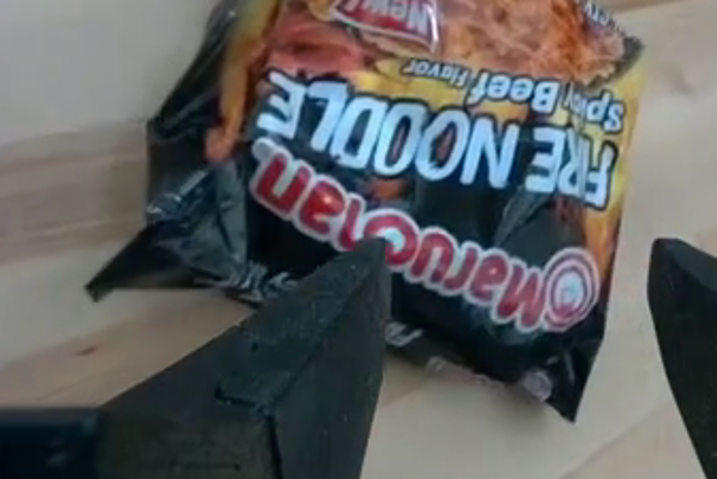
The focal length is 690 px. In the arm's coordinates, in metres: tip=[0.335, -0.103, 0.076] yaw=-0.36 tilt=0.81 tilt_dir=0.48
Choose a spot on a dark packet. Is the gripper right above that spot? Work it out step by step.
Dark packet: pixel (409, 192)
Going straight down, the gripper lands at: (316, 280)
Error right in the image ≈ 0.007 m
Error up in the image ≈ 0.019 m
Image right, in the arm's axes = (cos(yaw), sin(yaw)) = (cos(-0.36), sin(-0.36)) = (0.936, -0.352)
Image up, in the arm's axes = (-sin(yaw), cos(yaw)) = (0.352, 0.936)
Move = error right × image right + error up × image up = 0.007 × (0.936, -0.352) + 0.019 × (0.352, 0.936) = (0.013, 0.015) m
Goal = tip + move = (0.335, -0.103) + (0.013, 0.015) = (0.348, -0.088) m
Distance to move = √(0.013² + 0.015²) = 0.01985 m
Lined up (within 0.02 m)? 0.01985 < 0.02, so yes
